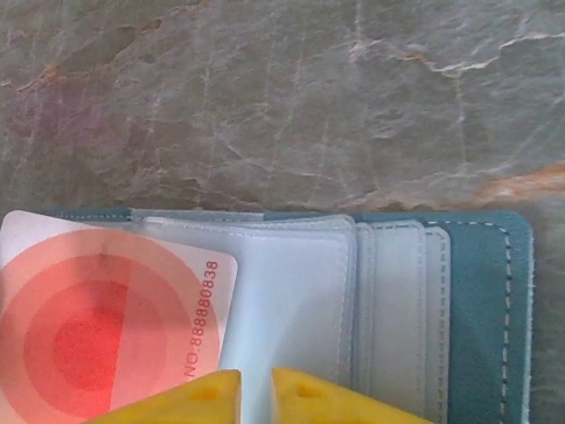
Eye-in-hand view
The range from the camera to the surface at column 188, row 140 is 14.2 cm.
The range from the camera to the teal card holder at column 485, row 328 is 8.3 cm.
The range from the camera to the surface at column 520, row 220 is 8.7 cm.
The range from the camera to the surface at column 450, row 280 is 8.8 cm.
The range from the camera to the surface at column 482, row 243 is 8.7 cm.
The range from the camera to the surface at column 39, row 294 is 10.3 cm.
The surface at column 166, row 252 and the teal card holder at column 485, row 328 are 6.8 cm apart.
